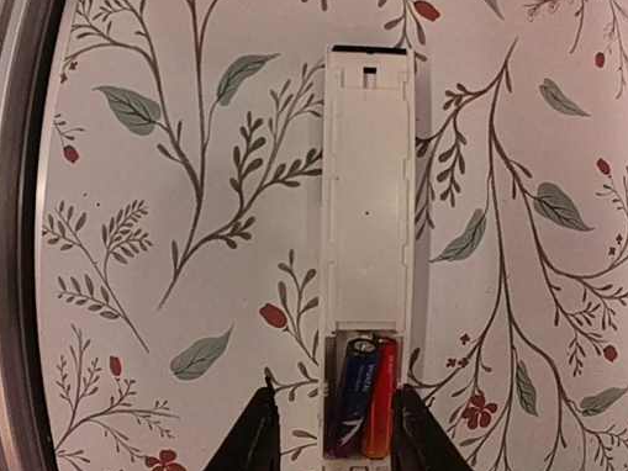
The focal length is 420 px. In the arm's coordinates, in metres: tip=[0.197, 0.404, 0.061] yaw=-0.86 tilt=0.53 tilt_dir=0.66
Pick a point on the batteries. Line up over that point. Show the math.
Batteries: at (358, 389)
Going straight down, the gripper lands at: (331, 362)
Error right in the picture ≈ 0.008 m
Error up in the picture ≈ -0.007 m
Picture right, in the arm's axes = (cos(yaw), sin(yaw)) = (cos(-0.86), sin(-0.86)) = (0.652, -0.758)
Picture up, in the arm's axes = (-sin(yaw), cos(yaw)) = (0.758, 0.652)
Move = error right × picture right + error up × picture up = 0.008 × (0.652, -0.758) + (-0.007) × (0.758, 0.652) = (0.000, -0.011) m
New position = tip + move = (0.197, 0.404) + (0.000, -0.011) = (0.197, 0.393) m
Length of the move = √(0.000² + (-0.011)²) = 0.011 m
Lined up already (within 0.02 m)? 0.011 < 0.02, so yes
